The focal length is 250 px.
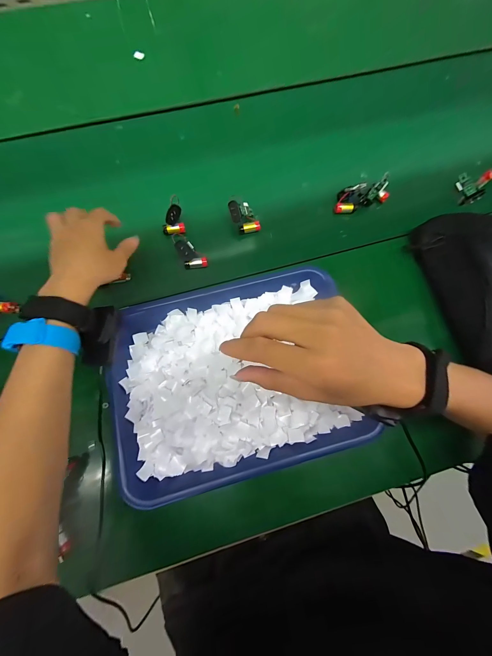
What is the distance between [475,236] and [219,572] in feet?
1.932

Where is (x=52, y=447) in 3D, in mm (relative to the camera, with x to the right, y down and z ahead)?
(-172, 106, 226)

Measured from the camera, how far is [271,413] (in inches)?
12.81

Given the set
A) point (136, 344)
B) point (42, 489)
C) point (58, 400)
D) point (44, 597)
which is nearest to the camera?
point (44, 597)

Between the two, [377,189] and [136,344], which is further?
[377,189]

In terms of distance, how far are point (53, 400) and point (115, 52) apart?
0.727 meters

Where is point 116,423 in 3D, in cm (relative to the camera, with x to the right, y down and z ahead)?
(-15.9, 11.8, 31.2)

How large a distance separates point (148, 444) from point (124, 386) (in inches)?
3.14

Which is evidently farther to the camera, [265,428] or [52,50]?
[52,50]

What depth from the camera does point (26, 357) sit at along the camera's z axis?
0.236m

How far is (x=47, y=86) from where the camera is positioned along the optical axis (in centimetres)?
49.4

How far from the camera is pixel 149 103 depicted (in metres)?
0.599

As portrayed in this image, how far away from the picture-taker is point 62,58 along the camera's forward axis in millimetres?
489

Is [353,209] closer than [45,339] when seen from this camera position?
No

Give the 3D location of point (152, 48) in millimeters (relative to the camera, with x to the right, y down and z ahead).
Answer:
(-206, -619, 562)

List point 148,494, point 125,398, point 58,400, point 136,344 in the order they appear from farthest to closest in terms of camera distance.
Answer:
point 136,344
point 125,398
point 148,494
point 58,400

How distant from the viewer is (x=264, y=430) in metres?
0.330

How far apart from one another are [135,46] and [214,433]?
802mm

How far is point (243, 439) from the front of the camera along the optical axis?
0.325 meters

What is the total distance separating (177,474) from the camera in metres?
0.313

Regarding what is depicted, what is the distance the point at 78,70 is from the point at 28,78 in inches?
3.59

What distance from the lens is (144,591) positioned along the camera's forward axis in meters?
0.383

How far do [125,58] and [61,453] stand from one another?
2.511 ft
